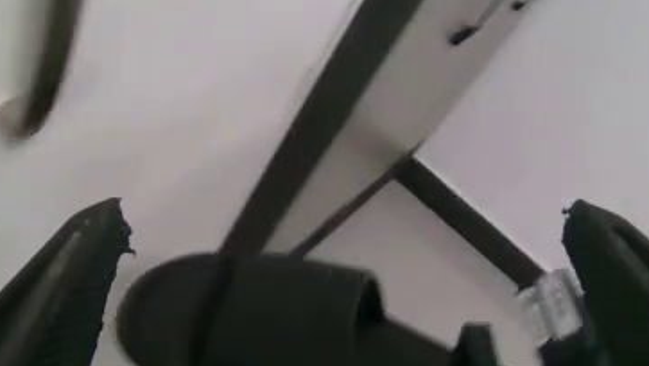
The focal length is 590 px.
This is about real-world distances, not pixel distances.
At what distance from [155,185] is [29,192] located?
0.10 metres

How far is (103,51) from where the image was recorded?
9.33 inches

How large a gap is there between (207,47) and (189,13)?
0.098 ft

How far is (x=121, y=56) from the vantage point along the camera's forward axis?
0.819 ft

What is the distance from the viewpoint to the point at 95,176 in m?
0.28

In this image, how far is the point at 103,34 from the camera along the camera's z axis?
23.2 centimetres

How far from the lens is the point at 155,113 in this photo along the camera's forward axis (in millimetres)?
296

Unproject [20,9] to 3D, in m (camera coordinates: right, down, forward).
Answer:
(-0.100, -0.056, 0.191)

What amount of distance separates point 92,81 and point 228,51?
3.89 inches

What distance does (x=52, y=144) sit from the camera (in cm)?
23.7

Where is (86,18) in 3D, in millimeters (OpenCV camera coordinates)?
(-90, -61, 220)

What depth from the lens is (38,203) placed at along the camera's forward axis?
0.810 feet

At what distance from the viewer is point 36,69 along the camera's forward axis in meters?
0.21

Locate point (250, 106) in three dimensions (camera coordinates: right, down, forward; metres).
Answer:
(-0.050, -0.049, 0.382)

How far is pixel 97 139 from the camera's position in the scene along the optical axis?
10.36 inches

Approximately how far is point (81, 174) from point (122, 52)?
0.06 m
